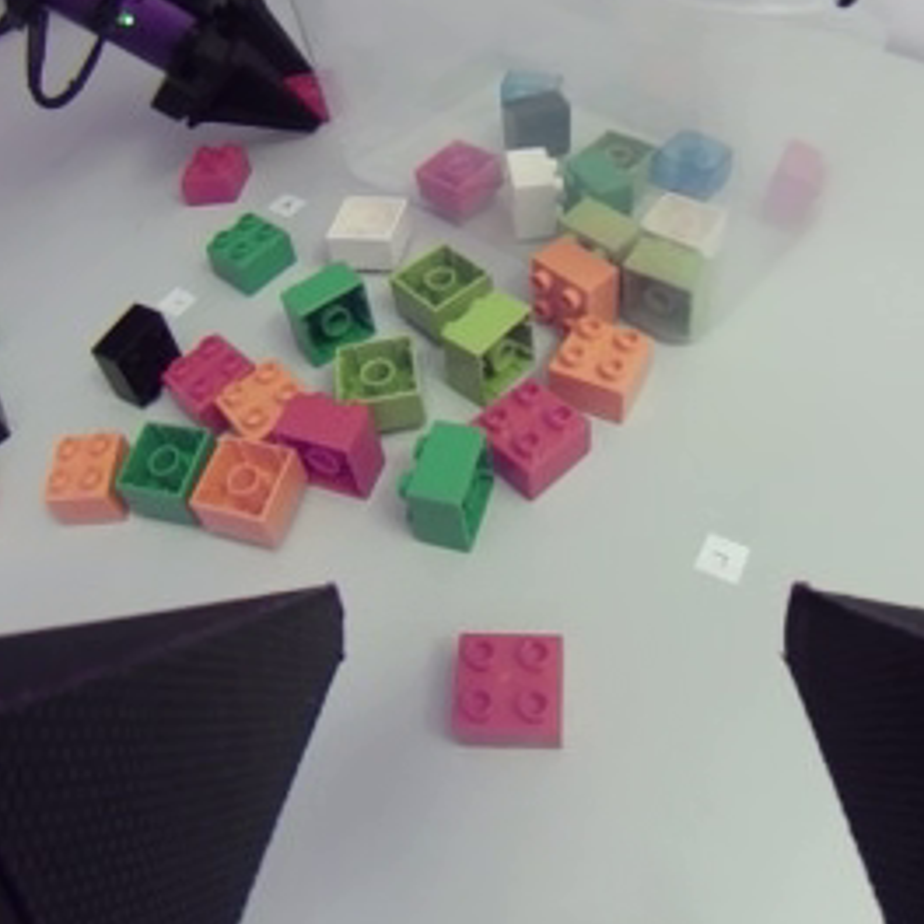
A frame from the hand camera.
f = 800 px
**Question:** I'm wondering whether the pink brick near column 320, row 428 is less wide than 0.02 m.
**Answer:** no

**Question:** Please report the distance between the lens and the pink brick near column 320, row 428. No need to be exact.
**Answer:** Somewhere near 27 cm.

